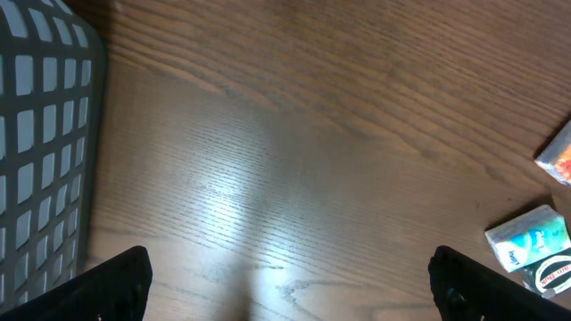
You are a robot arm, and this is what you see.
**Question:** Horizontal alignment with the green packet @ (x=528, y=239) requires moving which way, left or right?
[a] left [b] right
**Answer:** [b]

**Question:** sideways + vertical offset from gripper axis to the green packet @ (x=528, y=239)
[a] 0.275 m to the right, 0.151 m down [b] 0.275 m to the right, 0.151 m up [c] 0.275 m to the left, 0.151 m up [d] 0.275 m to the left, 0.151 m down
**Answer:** [a]

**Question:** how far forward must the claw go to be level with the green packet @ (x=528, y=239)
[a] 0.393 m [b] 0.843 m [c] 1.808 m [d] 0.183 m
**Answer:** [d]

